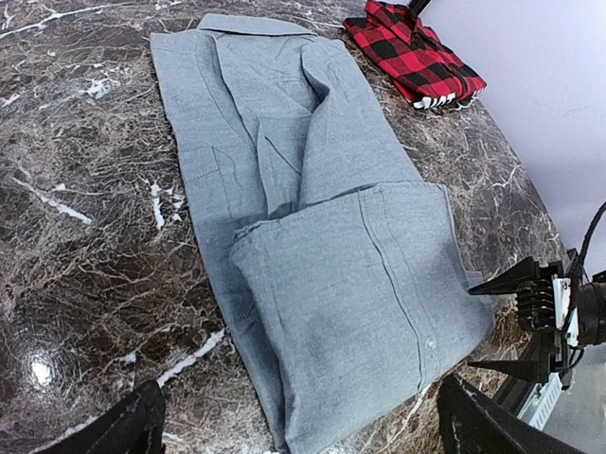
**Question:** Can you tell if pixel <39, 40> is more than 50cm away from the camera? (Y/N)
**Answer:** N

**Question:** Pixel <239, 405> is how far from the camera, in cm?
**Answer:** 19.8

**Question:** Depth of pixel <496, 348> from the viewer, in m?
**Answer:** 0.317

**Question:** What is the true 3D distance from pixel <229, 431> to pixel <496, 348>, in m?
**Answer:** 0.313

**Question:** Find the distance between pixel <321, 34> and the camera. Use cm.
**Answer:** 43.3

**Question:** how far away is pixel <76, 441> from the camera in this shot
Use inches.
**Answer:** 2.1

